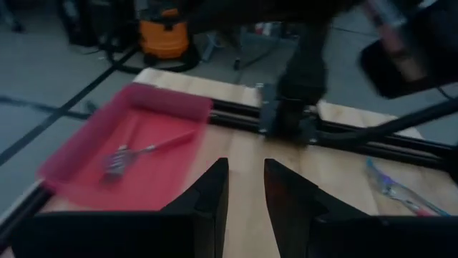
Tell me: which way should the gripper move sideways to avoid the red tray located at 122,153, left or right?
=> right
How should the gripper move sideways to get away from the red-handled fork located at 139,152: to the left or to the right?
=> right
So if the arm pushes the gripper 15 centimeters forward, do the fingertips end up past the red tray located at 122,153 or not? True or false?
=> False
